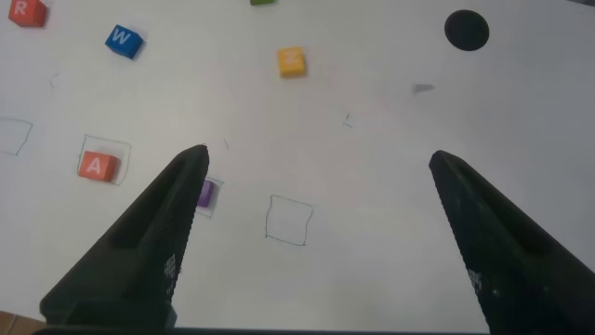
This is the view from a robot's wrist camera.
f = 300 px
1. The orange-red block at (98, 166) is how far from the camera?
approx. 335 mm
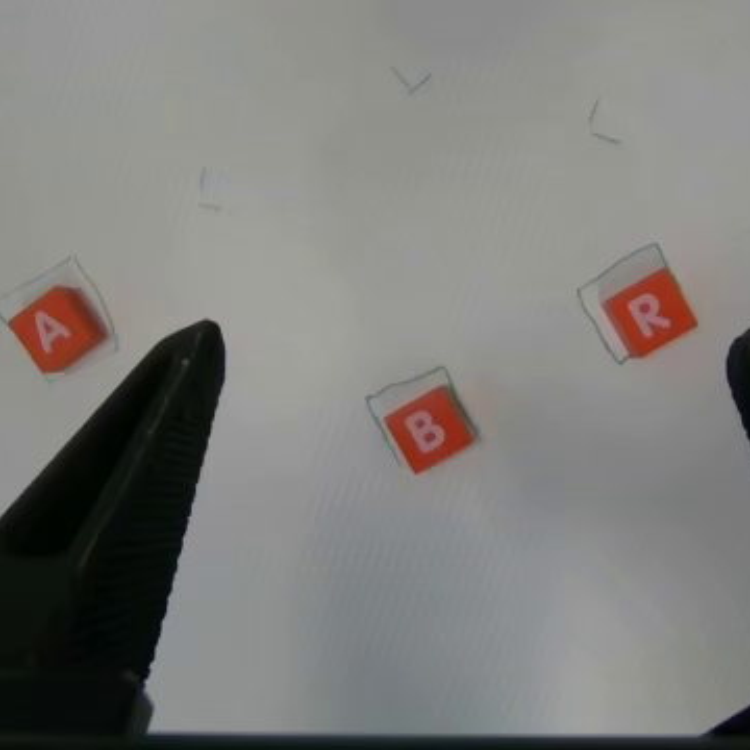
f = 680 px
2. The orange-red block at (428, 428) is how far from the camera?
approx. 299 mm
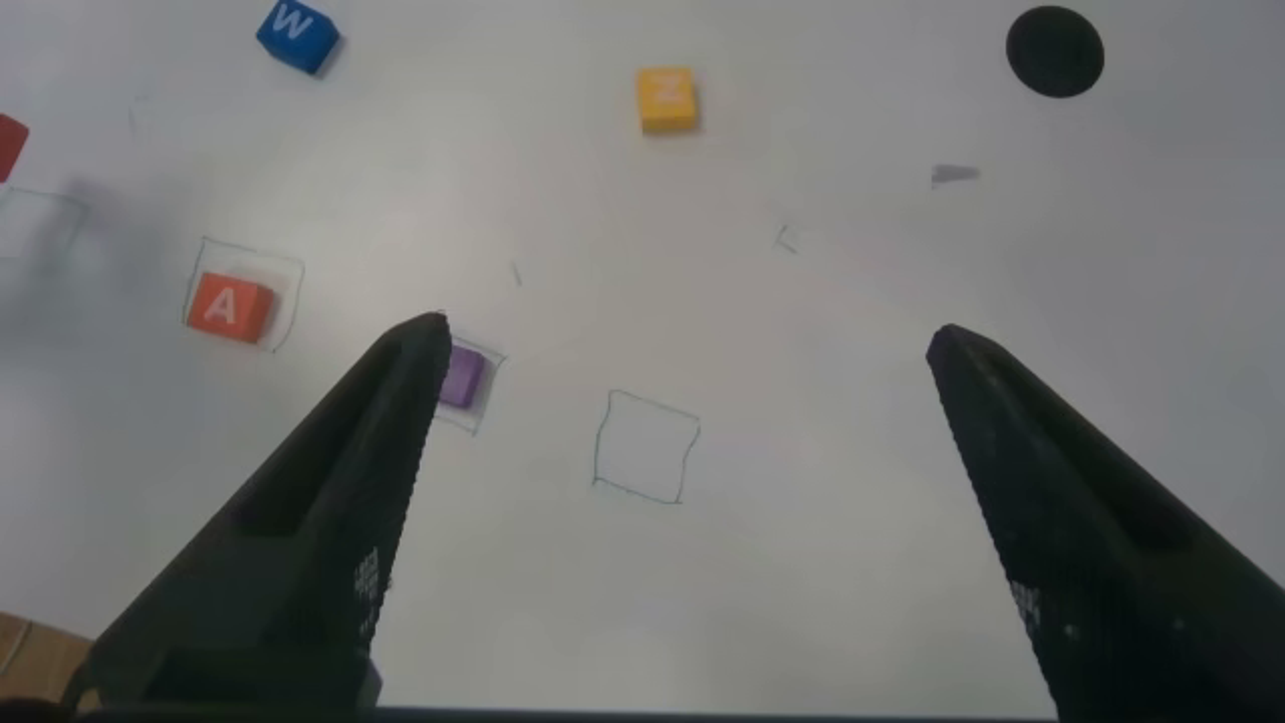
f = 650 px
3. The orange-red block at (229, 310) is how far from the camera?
approx. 326 mm
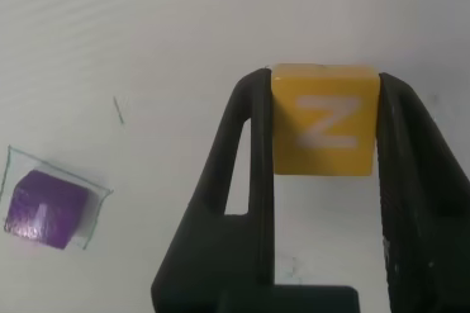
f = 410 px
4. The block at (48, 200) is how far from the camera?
approx. 195 mm
